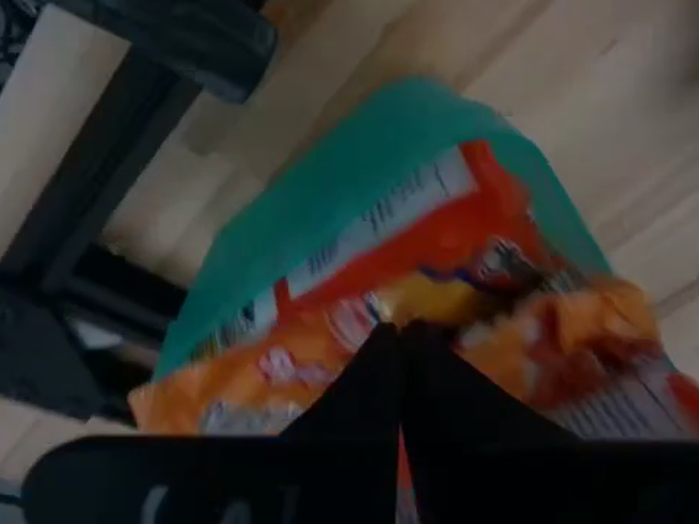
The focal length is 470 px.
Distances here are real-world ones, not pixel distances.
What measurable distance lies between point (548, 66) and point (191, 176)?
12.6 cm

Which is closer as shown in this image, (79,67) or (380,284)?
(380,284)

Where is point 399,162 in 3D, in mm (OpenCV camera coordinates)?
(13, -25, 119)

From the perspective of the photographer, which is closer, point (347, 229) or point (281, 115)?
point (347, 229)

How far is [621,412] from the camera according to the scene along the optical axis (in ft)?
0.297

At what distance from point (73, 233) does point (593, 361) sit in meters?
0.162

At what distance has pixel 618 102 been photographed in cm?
16.5

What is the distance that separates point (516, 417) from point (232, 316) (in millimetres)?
89

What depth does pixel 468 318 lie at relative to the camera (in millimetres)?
106

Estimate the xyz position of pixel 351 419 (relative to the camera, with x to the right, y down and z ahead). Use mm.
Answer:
(0, 21, 63)

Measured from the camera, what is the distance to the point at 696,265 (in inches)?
8.78

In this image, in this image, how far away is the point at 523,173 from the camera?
0.353 feet

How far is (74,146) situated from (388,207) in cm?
10.2

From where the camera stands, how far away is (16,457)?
0.840 feet

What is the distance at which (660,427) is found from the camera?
86mm

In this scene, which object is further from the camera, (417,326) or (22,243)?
(22,243)

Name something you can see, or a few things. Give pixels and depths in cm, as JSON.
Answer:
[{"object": "teal bin", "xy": [373, 189], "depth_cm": 12.1}]

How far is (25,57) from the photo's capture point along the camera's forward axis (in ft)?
0.443
